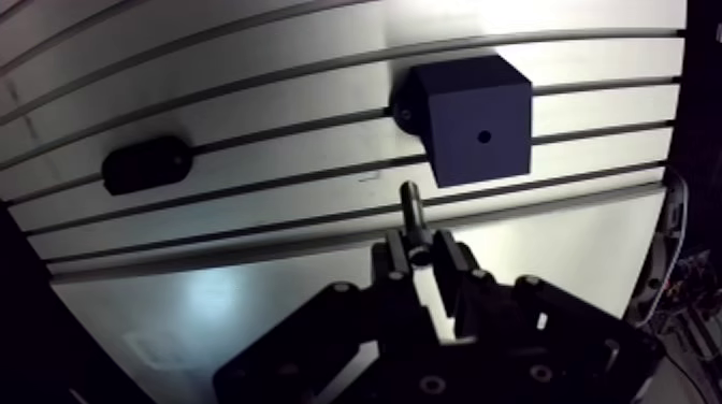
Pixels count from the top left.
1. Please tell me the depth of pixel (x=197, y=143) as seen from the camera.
approximately 35.7 cm
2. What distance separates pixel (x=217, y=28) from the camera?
approximately 30.1 cm
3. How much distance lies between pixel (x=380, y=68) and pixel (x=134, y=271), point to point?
approximately 36.3 cm
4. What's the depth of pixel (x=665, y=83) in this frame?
approximately 30.9 cm
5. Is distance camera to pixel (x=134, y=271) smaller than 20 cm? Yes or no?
no
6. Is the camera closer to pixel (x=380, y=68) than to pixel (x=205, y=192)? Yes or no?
yes
